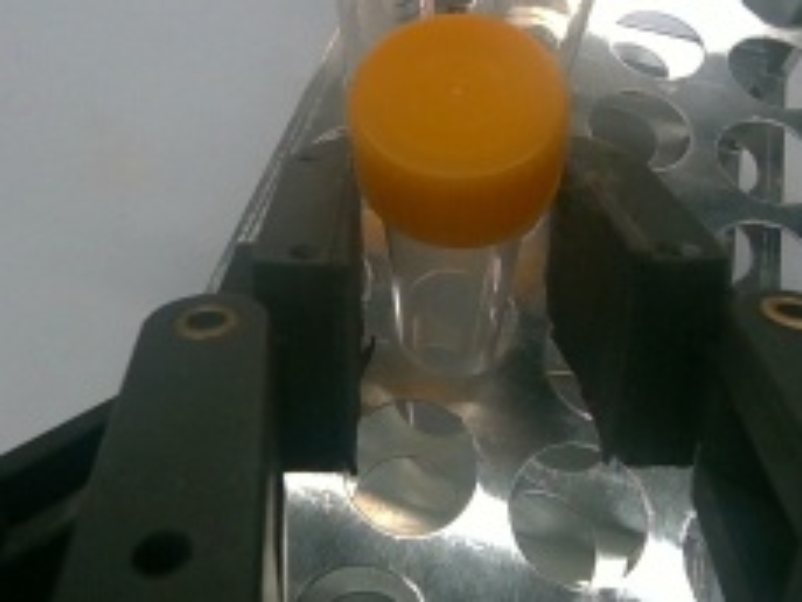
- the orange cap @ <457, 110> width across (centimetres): 1.7
